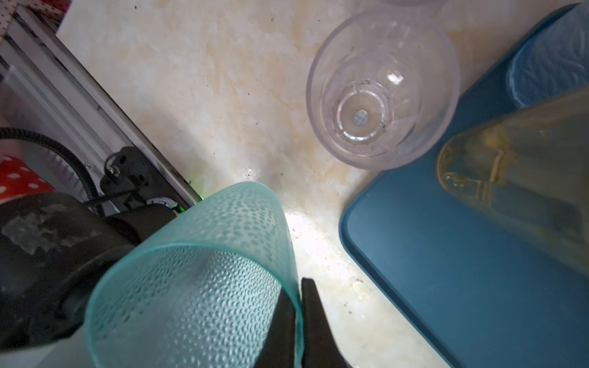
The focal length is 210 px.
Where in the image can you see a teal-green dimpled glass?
(197, 286)

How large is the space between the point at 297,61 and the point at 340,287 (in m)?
0.226

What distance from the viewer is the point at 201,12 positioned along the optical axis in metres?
0.215

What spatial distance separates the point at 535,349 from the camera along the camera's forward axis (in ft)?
0.652

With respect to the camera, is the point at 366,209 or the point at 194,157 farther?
the point at 194,157

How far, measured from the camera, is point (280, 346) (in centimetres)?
6.0

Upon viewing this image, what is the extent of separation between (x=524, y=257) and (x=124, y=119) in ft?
1.446

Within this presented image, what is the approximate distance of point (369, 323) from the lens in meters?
0.226

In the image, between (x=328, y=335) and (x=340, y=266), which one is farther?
(x=340, y=266)

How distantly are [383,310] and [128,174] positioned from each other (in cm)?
32.3

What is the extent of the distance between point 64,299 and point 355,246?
219 mm

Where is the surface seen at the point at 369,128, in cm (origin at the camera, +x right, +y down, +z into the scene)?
(7.1, -4.8, 20.1)

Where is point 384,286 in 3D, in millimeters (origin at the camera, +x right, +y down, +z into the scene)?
(91, 101, 213)

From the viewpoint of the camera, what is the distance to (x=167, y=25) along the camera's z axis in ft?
0.733

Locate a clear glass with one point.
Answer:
(382, 95)

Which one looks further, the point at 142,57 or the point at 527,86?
the point at 142,57

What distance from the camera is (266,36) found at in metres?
0.207

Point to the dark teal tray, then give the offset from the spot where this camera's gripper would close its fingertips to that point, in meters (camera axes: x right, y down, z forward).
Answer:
[446, 270], offset (0.148, 0.032, 0.108)

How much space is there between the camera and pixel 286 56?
206 millimetres

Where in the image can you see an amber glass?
[526,178]

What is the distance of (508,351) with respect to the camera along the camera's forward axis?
0.667 ft
